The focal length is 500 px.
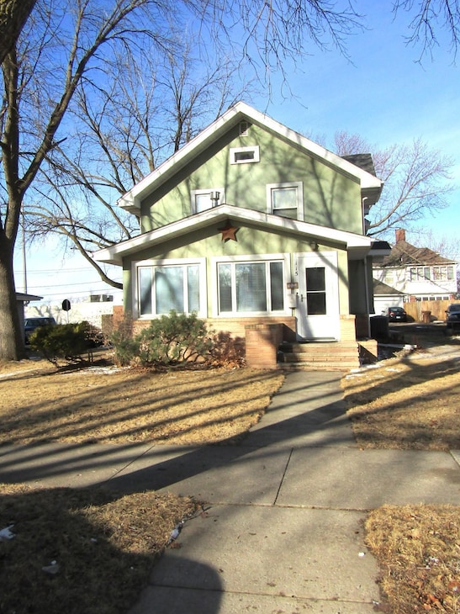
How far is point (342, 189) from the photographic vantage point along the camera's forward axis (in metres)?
14.9

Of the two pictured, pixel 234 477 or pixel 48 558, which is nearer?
pixel 48 558

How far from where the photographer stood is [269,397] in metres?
8.54

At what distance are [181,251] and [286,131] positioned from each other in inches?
188

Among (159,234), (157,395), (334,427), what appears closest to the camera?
(334,427)

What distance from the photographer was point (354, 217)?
14.9 meters

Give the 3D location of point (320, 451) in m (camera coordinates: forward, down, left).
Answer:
(5.58, 1.61, -1.01)

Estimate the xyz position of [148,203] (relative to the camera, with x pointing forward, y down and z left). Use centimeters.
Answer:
(1597, -336, 264)

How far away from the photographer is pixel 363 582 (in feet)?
9.84

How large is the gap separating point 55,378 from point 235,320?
481cm

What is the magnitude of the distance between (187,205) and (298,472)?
11967 mm

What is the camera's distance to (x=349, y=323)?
12359 millimetres

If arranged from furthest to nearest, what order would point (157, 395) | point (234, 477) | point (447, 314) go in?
point (447, 314)
point (157, 395)
point (234, 477)

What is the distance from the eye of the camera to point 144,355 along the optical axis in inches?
461

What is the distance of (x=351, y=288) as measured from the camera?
56.0 ft

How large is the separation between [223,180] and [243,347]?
5648 mm

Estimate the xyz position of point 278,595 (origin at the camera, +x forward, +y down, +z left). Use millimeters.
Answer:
(2913, 1669, -282)

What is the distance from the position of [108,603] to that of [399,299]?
52.3 m

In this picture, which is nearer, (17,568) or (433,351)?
(17,568)

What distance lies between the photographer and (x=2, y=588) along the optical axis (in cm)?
288

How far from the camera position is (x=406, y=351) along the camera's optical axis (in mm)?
15048

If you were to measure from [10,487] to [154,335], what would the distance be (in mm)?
7043
